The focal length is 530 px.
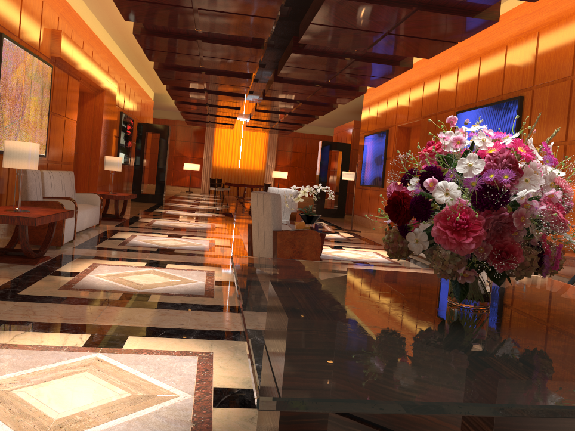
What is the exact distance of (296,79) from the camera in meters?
11.7

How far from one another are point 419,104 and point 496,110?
3.37 metres

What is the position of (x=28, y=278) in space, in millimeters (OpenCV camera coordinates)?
(-2388, 582, 4925)

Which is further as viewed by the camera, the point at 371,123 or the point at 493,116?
the point at 371,123

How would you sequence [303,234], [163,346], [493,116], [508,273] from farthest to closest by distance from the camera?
[493,116] → [303,234] → [163,346] → [508,273]

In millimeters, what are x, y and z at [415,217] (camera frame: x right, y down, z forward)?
(408, 5, 1686)

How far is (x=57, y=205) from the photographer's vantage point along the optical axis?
21.5 ft

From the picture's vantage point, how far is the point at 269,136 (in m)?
28.4

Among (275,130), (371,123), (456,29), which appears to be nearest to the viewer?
(456,29)

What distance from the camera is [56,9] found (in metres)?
8.40

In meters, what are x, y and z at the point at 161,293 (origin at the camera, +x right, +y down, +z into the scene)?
(-1.13, 0.70, 4.80)

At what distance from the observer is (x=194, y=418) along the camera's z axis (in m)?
2.45

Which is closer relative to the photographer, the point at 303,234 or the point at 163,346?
the point at 163,346

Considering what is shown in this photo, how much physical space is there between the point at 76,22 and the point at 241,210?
8710 millimetres

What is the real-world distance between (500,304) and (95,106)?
37.1 feet

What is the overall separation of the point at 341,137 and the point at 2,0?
15792 mm

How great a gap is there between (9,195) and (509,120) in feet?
23.2

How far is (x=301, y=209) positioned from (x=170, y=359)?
15.4 ft

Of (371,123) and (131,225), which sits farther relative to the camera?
(371,123)

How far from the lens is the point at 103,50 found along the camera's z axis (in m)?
11.9

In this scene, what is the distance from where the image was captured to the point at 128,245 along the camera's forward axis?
24.4ft

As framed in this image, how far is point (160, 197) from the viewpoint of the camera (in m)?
16.7

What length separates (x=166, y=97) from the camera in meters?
22.5
